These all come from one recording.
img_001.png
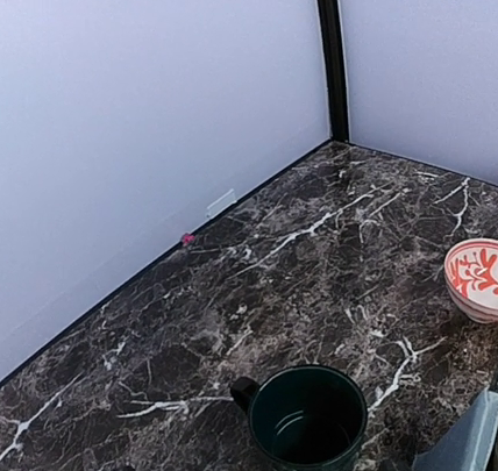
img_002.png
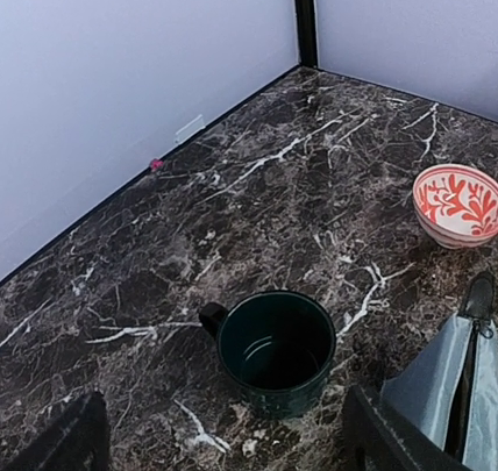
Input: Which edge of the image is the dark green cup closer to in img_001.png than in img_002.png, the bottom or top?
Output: bottom
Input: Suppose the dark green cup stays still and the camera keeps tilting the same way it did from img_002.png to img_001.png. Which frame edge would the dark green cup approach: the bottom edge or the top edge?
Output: the bottom edge
